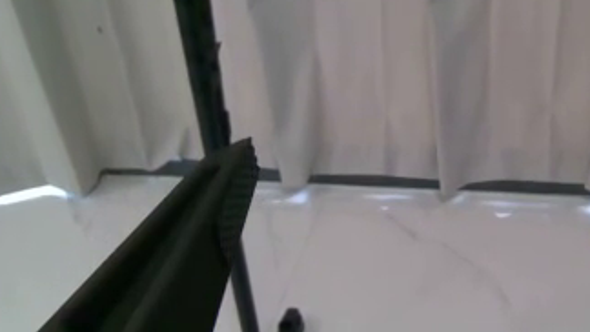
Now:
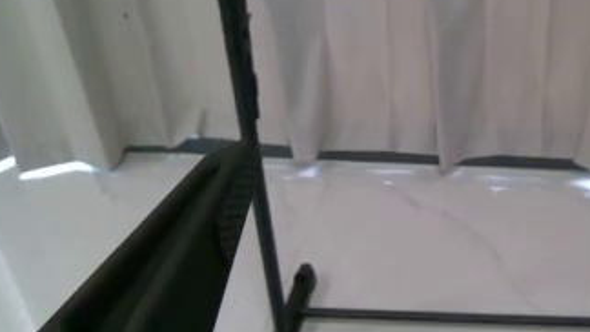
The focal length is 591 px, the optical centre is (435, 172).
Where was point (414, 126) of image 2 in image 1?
[412, 148]
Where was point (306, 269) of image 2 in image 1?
[293, 314]
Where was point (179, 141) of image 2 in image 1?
[160, 163]
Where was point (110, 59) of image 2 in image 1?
[82, 76]
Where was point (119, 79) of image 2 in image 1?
[93, 97]
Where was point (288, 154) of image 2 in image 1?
[276, 177]
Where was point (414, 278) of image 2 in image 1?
[411, 323]
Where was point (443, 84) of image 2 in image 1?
[443, 104]
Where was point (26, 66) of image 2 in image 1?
out of view
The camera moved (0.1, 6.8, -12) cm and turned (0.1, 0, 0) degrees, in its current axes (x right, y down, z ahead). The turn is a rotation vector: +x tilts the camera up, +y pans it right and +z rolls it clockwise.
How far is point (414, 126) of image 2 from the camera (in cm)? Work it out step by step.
Same point in image 1: (412, 148)
Lens distortion: small
Corrected for the turn = (412, 148) rotated by (-0.1, 0, 0) degrees = (412, 149)
Shift in y = 149 − 126 = 23 px
Pixels from centre = 149 − 172 = -23 px
Depth = (focal length × move down − pixels from centre × move ahead) ÷ shift = (591 × 6.8 − (-23) × (-12)) ÷ 23 = (4018.8 − 276) ÷ 23 = 3742.8 ÷ 23 = 162.7 cm
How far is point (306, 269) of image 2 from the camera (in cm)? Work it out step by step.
Same point in image 1: (293, 314)
Lens distortion: small
Corrected for the turn = (293, 314) rotated by (-0.1, 0, 0) degrees = (293, 315)
Shift in y = 315 − 269 = 46 px
Pixels from centre = 315 − 172 = 143 px
Depth = (focal length × move down − pixels from centre × move ahead) ÷ shift = (591 × 6.8 − 143 × (-12)) ÷ 46 = (4018.8 − (-1716)) ÷ 46 = 5734.8 ÷ 46 = 124.7 cm
